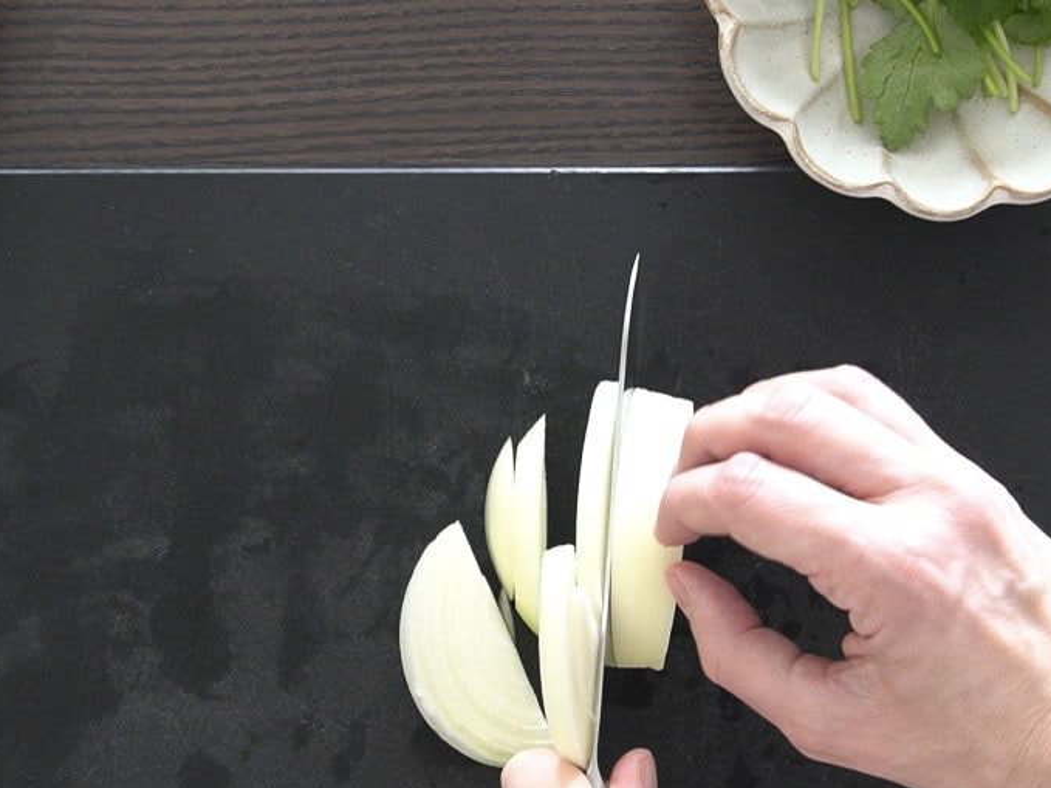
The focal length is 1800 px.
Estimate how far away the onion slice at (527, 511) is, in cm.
50.1
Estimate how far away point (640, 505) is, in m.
0.478
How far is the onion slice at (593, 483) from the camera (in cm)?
48.0
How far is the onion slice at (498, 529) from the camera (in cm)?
50.9
